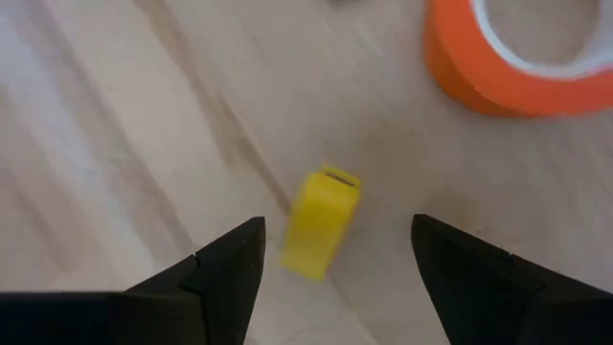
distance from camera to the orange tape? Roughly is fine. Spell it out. three inches
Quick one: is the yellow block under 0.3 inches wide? no
